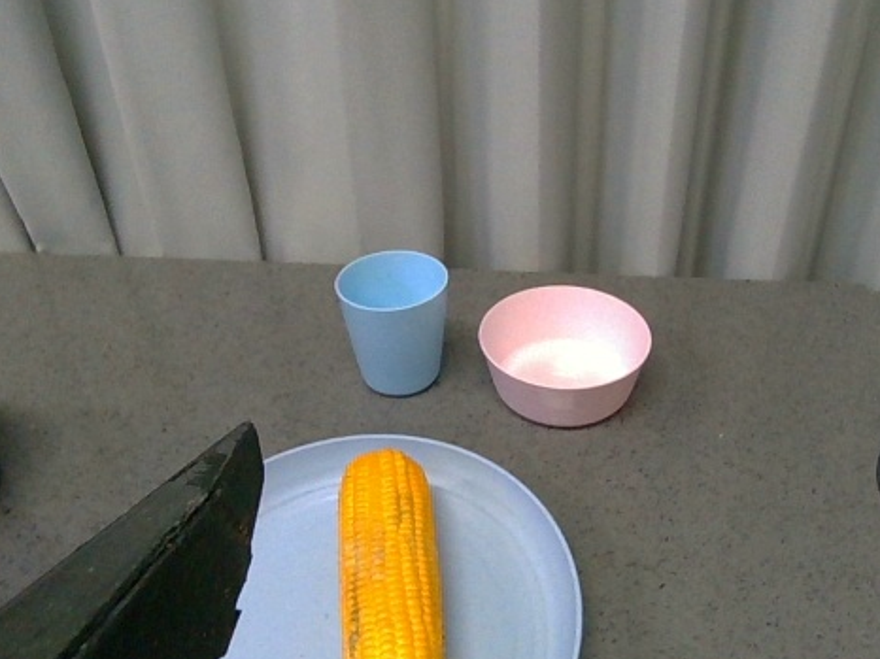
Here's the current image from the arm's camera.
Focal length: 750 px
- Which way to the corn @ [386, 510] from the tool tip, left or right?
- Should be left.
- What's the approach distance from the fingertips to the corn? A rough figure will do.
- Estimated 0.19 m.
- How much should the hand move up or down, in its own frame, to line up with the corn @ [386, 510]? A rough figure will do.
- It's 0.22 m down.
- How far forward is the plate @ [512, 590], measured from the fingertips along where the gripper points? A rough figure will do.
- That'd be 0.18 m.
